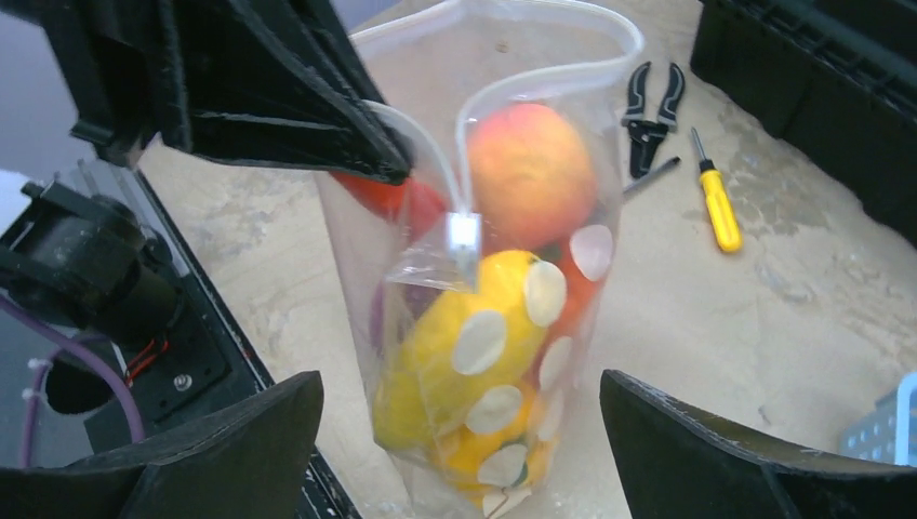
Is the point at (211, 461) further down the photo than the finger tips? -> yes
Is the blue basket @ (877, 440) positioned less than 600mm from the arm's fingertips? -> yes
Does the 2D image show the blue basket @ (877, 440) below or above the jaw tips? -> below
